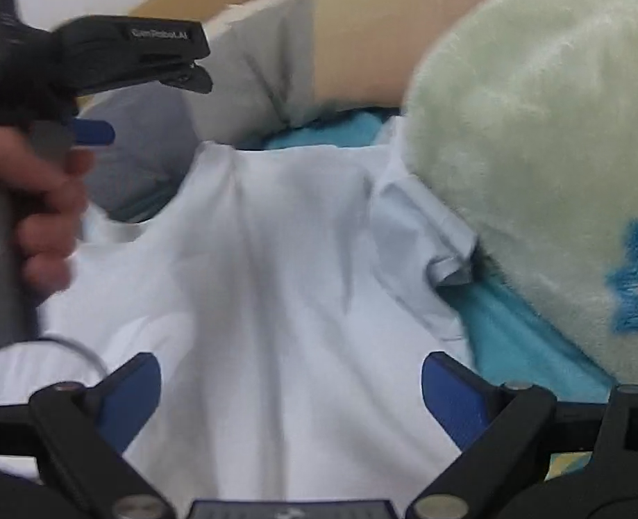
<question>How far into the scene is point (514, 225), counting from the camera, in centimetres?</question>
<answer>Its depth is about 22.5 centimetres.</answer>
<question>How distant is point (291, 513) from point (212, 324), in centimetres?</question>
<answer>29.4 centimetres</answer>
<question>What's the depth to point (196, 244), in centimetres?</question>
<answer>Maybe 42.2 centimetres.</answer>
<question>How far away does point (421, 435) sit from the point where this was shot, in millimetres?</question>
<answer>I'd estimate 216 millimetres.</answer>
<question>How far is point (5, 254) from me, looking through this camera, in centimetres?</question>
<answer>Its depth is about 20.7 centimetres.</answer>
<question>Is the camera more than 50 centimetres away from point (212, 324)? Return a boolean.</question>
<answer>false</answer>
